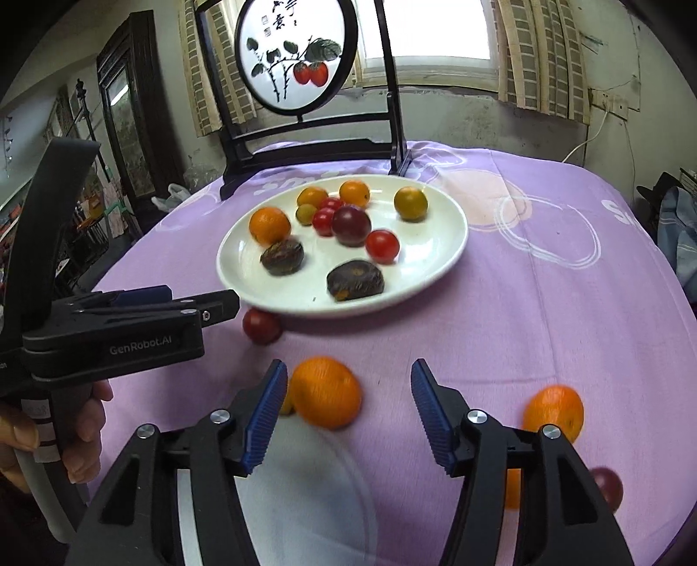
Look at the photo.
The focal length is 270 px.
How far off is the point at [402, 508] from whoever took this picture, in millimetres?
~113 mm
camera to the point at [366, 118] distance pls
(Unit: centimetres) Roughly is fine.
~36 cm
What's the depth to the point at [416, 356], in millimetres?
~183 mm
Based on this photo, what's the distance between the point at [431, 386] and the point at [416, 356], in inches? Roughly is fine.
~4 in
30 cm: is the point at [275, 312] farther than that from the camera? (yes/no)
no
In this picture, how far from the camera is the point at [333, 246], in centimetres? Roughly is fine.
~28 cm
